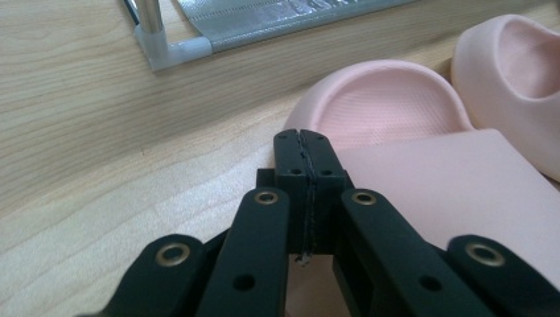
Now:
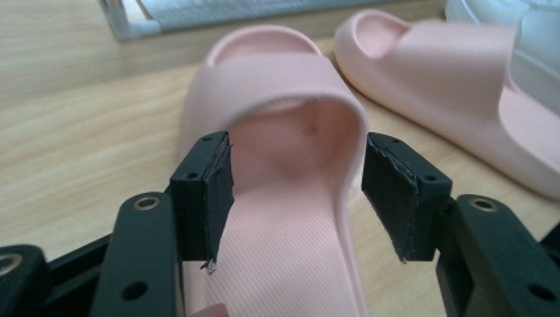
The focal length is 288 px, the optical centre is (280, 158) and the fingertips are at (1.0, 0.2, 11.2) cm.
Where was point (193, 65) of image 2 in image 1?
[262, 107]
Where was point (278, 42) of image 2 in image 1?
[398, 85]
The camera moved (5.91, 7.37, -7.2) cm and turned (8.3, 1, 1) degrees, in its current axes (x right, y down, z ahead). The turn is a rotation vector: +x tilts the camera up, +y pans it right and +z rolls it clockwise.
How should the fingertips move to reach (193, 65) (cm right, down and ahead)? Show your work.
Same point in image 1: (262, 107)
Lens distortion: small
Corrected for the turn = (262, 107) rotated by (-8.3, -1, -1) degrees = (257, 150)
Parallax in y = 150 - 65 = 85 px
Pixels from centre = 150 - 158 = -8 px
Depth = (focal length * move down - pixels from centre * move ahead) / parallax = (288 * 7.37 - (-8) * (-7.2)) / 85 = (2122.56 - 57.6) / 85 = 2064.96 / 85 = 24.3 cm
Right of the camera = (x - centre x) * depth / focal length = (193 - 280) * 24.3 / 288 = -7.3 cm
Down from the camera = (y - centre y) * depth / focal length = (65 - 158) * 24.3 / 288 = -7.8 cm
From the fingertips = (right, down, depth) - fingertips = (-7.3, -7.8, 24.3) - (1.0, 0.2, 11.2) = (-8.3, -8.0, 13.1) cm
Between the fingers? no
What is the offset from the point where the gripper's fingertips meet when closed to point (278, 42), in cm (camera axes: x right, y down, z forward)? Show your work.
Same point in image 1: (398, 85)
Lens distortion: small
Corrected for the turn = (398, 85) rotated by (-8.3, -1, -1) degrees = (388, 127)
Parallax in x = 388 - 278 = 110 px
Pixels from centre = 388 - 280 = 108 px
Depth = (focal length * move right - pixels from centre * move ahead) / parallax = (288 * 5.91 - 108 * (-7.2)) / 110 = (1702.08 - (-777.6)) / 110 = 2479.68 / 110 = 22.5 cm
Right of the camera = (x - centre x) * depth / focal length = (278 - 280) * 22.5 / 288 = -0.2 cm
Down from the camera = (y - centre y) * depth / focal length = (42 - 158) * 22.5 / 288 = -9.1 cm
From the fingertips = (right, down, depth) - fingertips = (-0.2, -9.1, 22.5) - (1.0, 0.2, 11.2) = (-1.2, -9.3, 11.3) cm
Between the fingers? no
